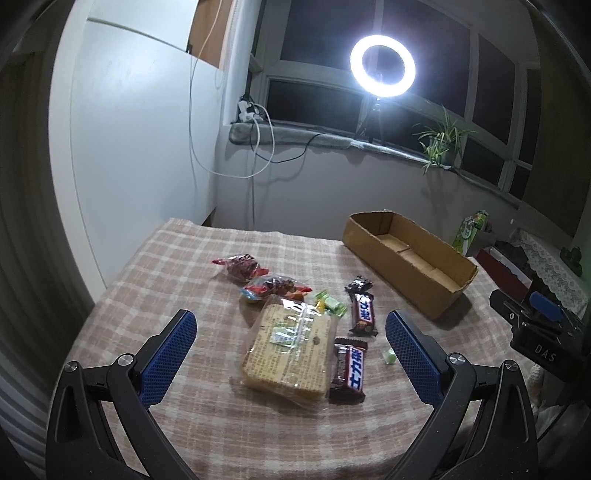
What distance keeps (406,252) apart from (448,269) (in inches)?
4.18

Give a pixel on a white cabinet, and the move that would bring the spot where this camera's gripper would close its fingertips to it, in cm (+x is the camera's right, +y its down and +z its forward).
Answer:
(129,147), offset (-25.7, -19.1, 13.9)

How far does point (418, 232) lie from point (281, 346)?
0.410m

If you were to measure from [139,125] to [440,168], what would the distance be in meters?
0.976

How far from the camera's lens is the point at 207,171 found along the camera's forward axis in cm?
67.1

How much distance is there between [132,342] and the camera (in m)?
0.196

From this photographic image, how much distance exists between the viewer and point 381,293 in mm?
341

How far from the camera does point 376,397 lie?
187 millimetres

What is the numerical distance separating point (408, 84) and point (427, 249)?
2.192ft

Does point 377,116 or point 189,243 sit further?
point 377,116

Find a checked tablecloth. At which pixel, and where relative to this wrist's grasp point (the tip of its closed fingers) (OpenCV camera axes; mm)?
[184,266], offset (-167, -2, 198)

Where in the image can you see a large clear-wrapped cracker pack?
(288, 350)

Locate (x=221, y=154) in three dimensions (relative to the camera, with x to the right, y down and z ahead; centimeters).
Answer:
(-24.7, -32.4, 73.6)

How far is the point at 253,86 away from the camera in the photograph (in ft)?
3.793

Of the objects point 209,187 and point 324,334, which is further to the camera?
point 209,187

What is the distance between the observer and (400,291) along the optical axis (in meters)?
0.344

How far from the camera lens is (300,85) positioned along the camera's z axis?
4.006 ft

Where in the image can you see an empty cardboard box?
[406, 258]

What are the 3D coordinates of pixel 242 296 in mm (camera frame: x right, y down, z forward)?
(-66, 69, 298)

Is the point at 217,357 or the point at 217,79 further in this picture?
the point at 217,79

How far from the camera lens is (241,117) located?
0.809 metres
